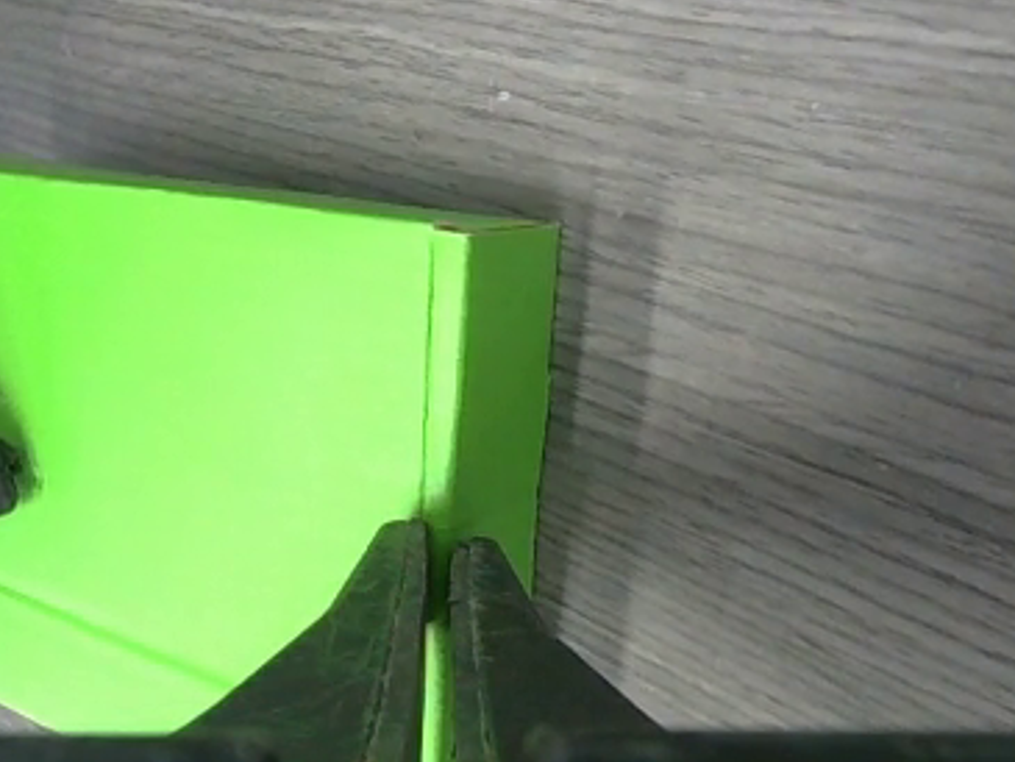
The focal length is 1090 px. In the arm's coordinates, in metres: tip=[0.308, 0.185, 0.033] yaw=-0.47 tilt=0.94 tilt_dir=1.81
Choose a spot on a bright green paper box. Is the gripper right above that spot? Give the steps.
Bright green paper box: at (237, 379)
Where the gripper would land: (536, 515)
Offset right in the picture ≈ -0.034 m
Offset up in the picture ≈ 0.021 m
Picture right, in the arm's axes = (cos(yaw), sin(yaw)) = (cos(-0.47), sin(-0.47)) = (0.892, -0.453)
Picture up, in the arm's axes = (-sin(yaw), cos(yaw)) = (0.453, 0.892)
Move = offset right * picture right + offset up * picture up = -0.034 * (0.892, -0.453) + 0.021 * (0.453, 0.892) = (-0.021, 0.034) m
Goal = tip + move = (0.308, 0.185) + (-0.021, 0.034) = (0.287, 0.219) m
Length of the move = sqrt((-0.021)^2 + 0.034^2) = 0.040 m
Lined up (within 0.02 m)? 0.040 >= 0.02, so no
